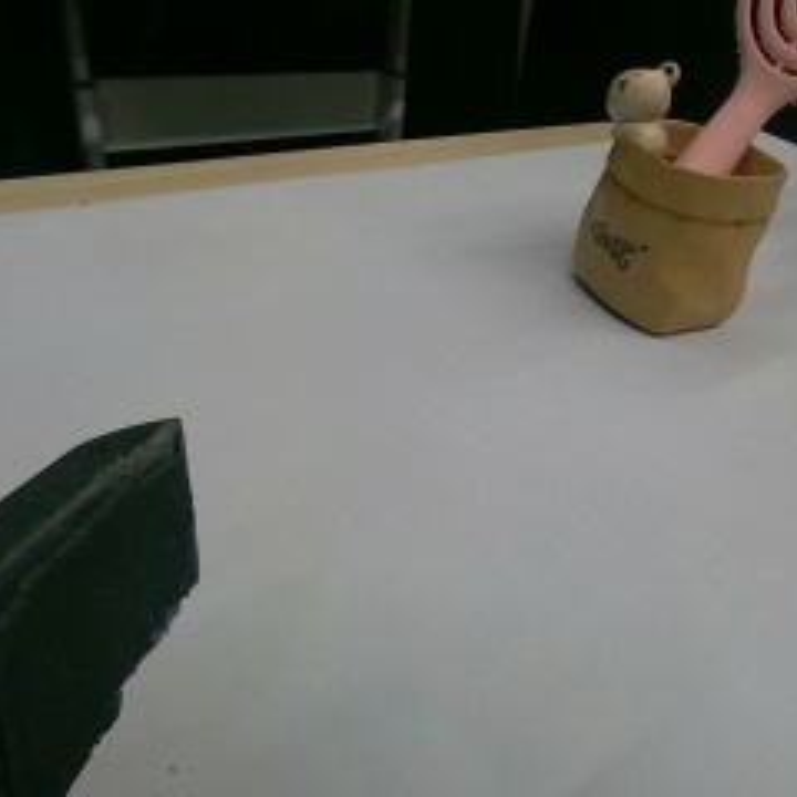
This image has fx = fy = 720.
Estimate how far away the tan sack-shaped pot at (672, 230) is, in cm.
32.4
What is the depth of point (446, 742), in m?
0.17
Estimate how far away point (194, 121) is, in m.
1.67
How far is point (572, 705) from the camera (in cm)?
18.1
